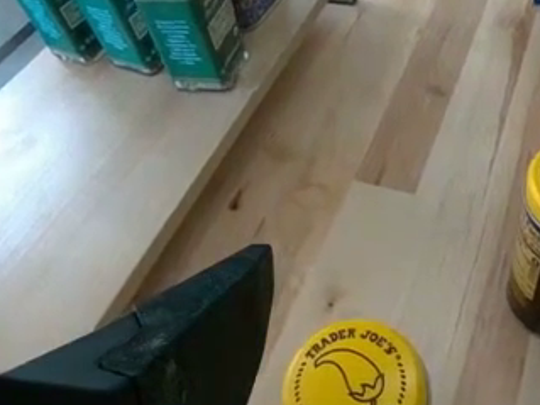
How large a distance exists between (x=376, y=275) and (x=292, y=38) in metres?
0.194

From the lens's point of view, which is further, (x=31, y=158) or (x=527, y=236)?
(x=31, y=158)

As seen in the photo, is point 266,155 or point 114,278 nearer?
point 114,278

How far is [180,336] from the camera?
7.3 cm

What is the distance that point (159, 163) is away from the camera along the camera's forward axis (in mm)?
362

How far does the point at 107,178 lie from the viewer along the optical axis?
0.364 m

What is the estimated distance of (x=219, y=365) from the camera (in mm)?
84

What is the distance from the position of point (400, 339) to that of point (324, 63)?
0.316m

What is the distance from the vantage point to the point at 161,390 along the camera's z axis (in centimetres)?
6.9

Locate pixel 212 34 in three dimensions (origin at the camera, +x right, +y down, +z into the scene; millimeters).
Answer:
(-35, -106, 353)

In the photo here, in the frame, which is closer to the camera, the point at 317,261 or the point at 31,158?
the point at 317,261

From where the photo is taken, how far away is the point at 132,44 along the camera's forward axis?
1.283 ft

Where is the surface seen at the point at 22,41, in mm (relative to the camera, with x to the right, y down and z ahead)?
(-973, -649, 2362)

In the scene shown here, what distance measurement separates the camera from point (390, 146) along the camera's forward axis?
382 millimetres

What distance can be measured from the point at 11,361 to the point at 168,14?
205 millimetres

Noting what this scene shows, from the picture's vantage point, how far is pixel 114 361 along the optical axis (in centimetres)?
6.7

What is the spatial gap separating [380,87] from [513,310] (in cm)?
21.0

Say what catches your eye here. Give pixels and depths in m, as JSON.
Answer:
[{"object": "yellow-lidded jar", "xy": [356, 395], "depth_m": 0.176}]
